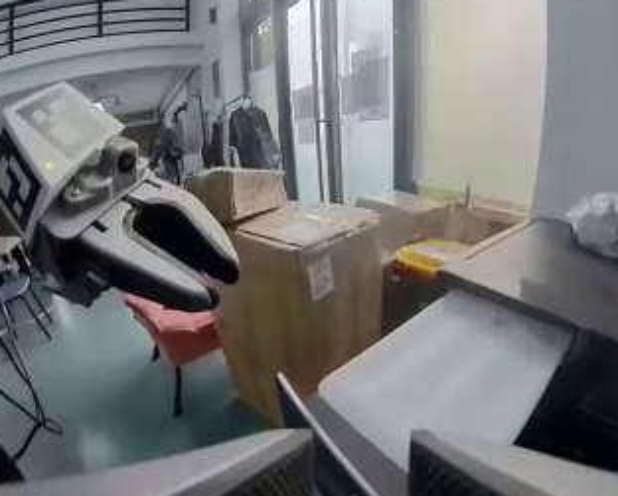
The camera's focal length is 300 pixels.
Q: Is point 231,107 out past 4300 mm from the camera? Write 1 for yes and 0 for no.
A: 0
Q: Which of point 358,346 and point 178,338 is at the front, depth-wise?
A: Point 358,346 is closer to the camera.
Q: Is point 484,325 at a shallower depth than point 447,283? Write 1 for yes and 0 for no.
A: 1
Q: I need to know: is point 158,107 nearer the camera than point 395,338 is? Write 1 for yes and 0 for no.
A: 0
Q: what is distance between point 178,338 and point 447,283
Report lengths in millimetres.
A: ~1034 mm
